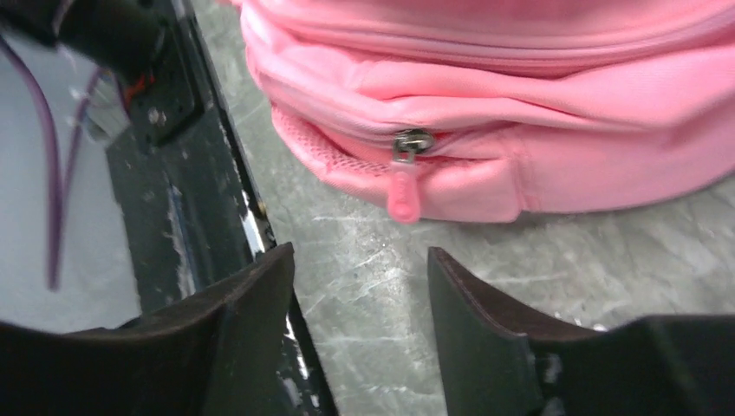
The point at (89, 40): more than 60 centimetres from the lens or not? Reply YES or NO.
NO.
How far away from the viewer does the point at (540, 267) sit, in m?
Maybe 0.173 metres.
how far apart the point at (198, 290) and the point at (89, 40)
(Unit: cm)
It's about 21.0 centimetres.
